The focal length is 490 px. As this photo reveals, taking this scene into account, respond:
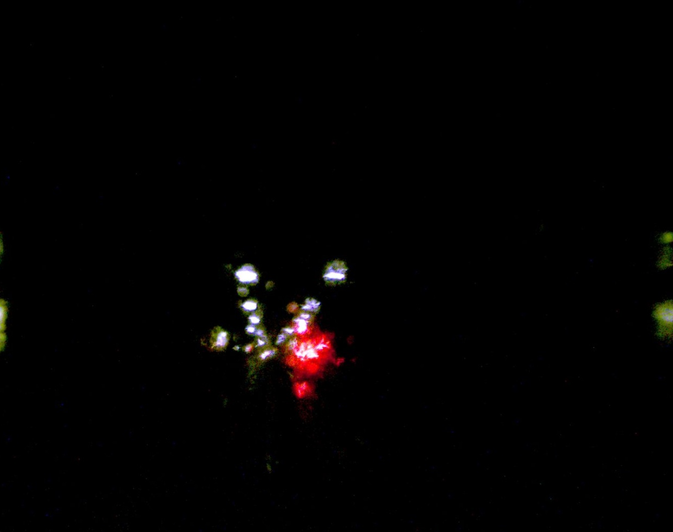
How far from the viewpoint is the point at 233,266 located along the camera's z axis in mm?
25292

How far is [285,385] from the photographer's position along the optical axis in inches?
895

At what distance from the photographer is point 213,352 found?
54339 millimetres

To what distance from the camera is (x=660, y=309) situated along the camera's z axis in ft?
90.4
